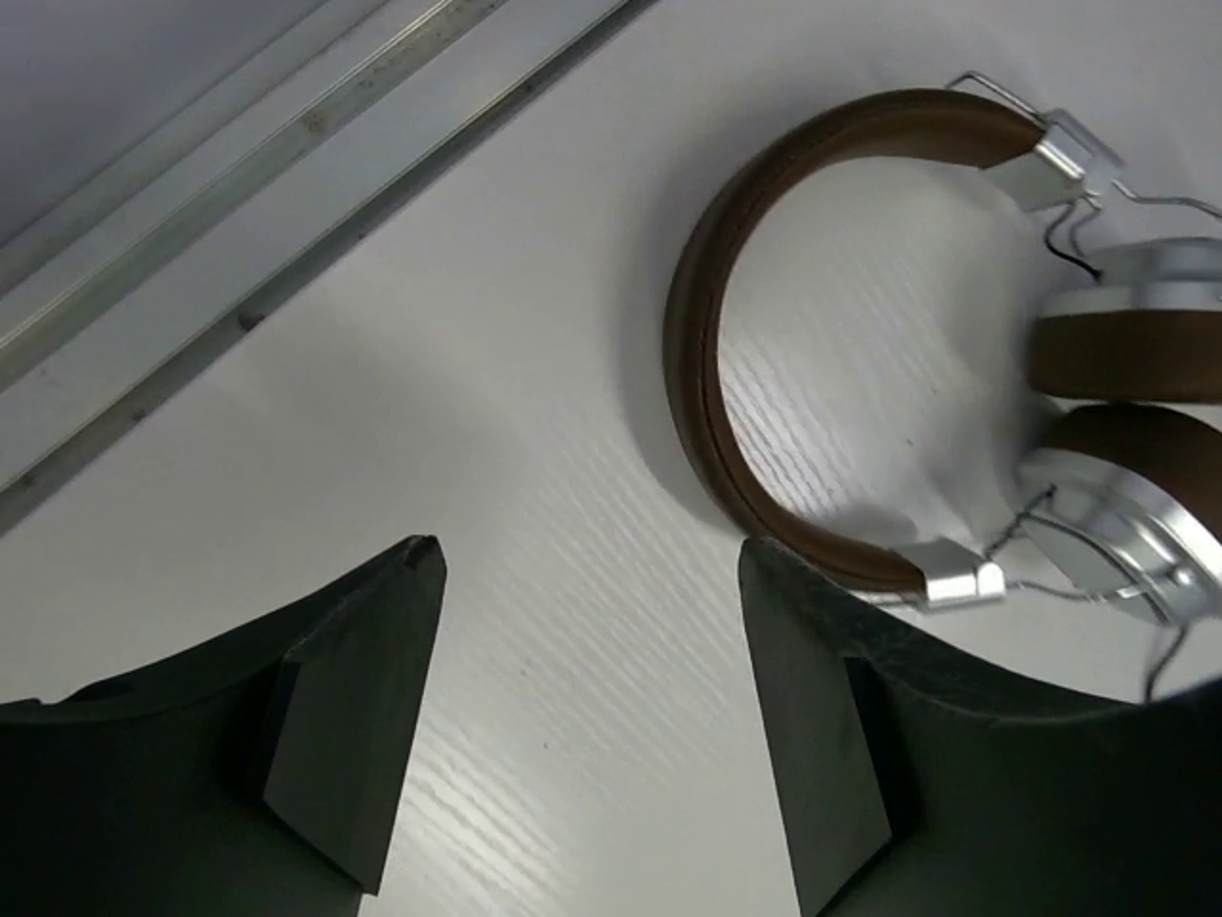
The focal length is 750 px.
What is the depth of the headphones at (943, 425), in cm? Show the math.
Actual size: about 15.1 cm
Opposite edges: (943, 90), (943, 608)
Size in pixels = 608 - 90 = 518 px
Distance = focal length * actual size / size in pixels = 750 * 15.1 / 518 = 21.9 cm
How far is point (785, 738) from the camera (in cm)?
11.3
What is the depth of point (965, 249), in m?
0.25
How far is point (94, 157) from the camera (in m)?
0.20
